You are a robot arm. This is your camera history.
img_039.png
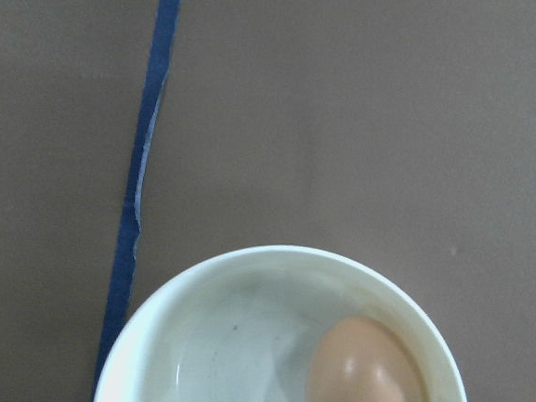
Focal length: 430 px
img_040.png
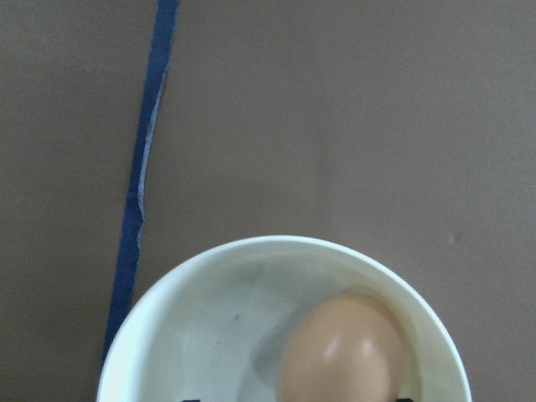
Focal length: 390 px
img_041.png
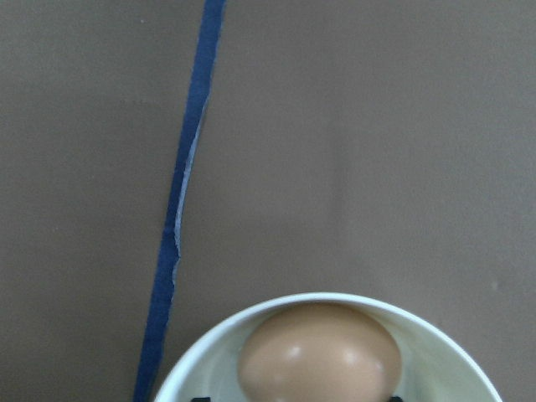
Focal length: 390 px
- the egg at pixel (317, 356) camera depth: 13.7 centimetres
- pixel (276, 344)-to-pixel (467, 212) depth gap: 2.9 centimetres
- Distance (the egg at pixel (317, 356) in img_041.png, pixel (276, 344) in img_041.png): 1.5 centimetres
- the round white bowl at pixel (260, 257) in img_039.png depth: 16.8 centimetres
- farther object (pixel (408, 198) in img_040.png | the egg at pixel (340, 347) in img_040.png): pixel (408, 198) in img_040.png
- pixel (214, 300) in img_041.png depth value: 17.5 centimetres
